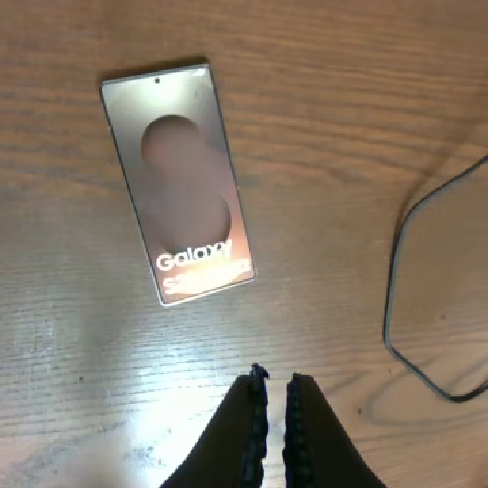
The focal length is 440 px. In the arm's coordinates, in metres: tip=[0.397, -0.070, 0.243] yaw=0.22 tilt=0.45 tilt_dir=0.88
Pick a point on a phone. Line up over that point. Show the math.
Phone: pixel (161, 109)
Going straight down, the gripper lands at: (157, 233)
Gap right in the picture: about 0.006 m
Gap up in the picture: about 0.087 m
Picture right, in the arm's axes = (cos(yaw), sin(yaw)) = (cos(0.22), sin(0.22)) = (0.976, 0.218)
Picture up, in the arm's axes = (-sin(yaw), cos(yaw)) = (-0.218, 0.976)
Move = gap right * picture right + gap up * picture up = 0.006 * (0.976, 0.218) + 0.087 * (-0.218, 0.976) = (-0.013, 0.086) m
New position = tip + move = (0.397, -0.070) + (-0.013, 0.086) = (0.384, 0.016) m
Length of the move = sqrt((-0.013)^2 + 0.086^2) = 0.087 m
Lined up already (within 0.02 m)? 0.087 >= 0.02, so no
